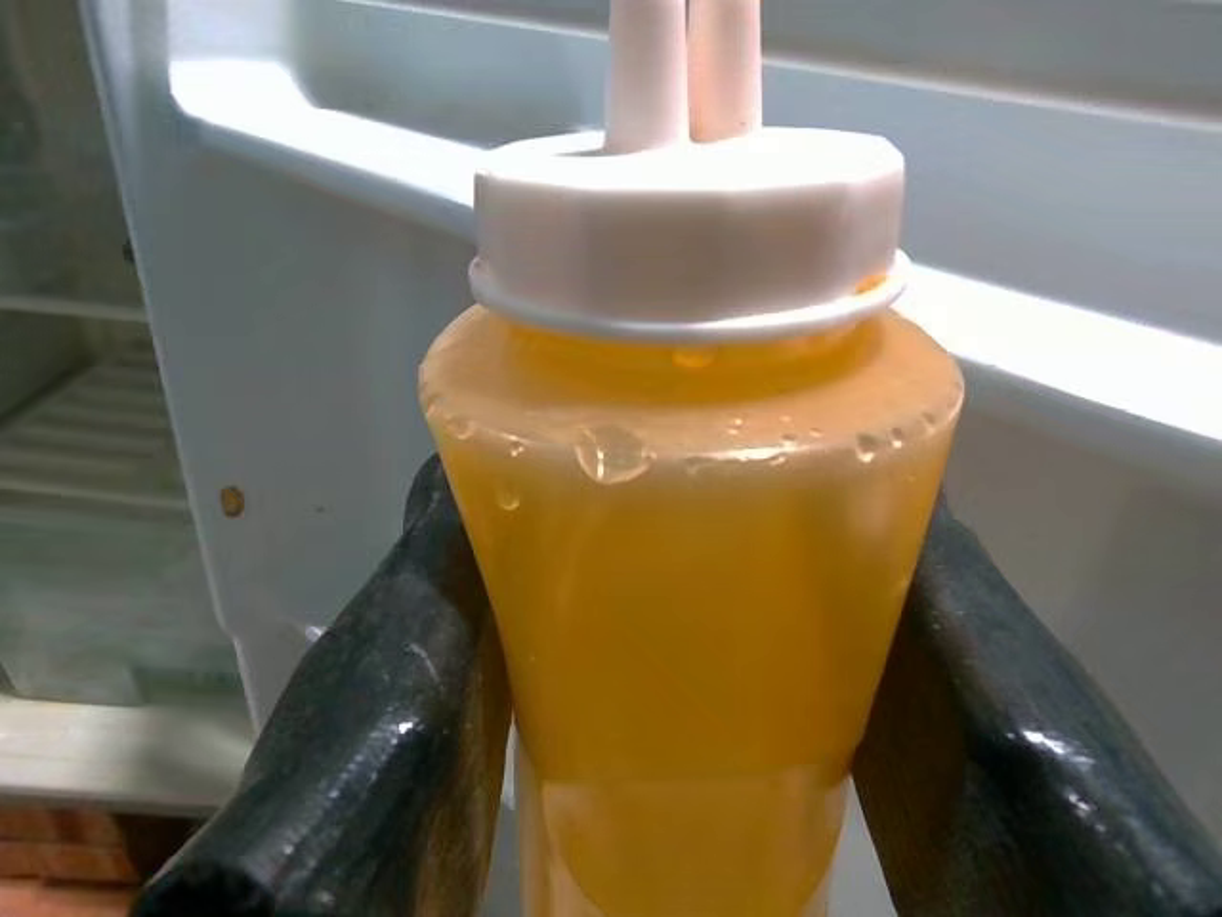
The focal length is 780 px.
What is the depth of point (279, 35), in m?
0.230
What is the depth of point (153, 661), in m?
0.676
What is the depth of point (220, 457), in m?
0.299
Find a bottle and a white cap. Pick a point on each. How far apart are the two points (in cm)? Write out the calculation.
Bottle: at (694, 425), depth ~ 5.6 cm
White cap: at (634, 230), depth ~ 5.5 cm
Difference in the image plane ~ 1.4 cm
Depth difference = 5.6 - 5.5 = 0.1 cm
Distance = sqrt(difference in the image plane**2 + depth difference**2) = sqrt(1.4**2 + 0.1**2) = 1.4 cm
